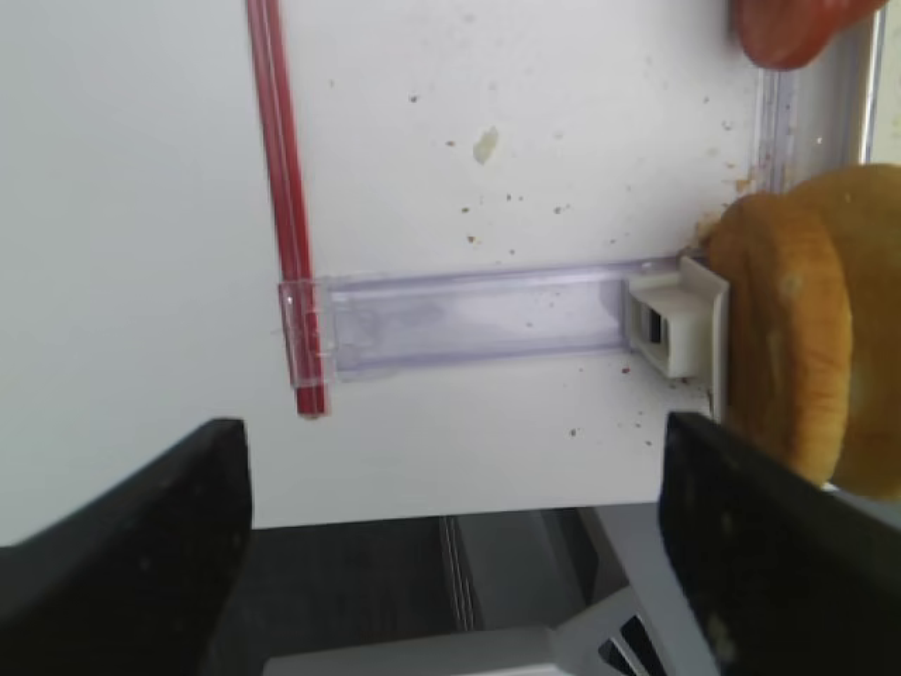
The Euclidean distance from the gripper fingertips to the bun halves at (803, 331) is 97 millimetres.
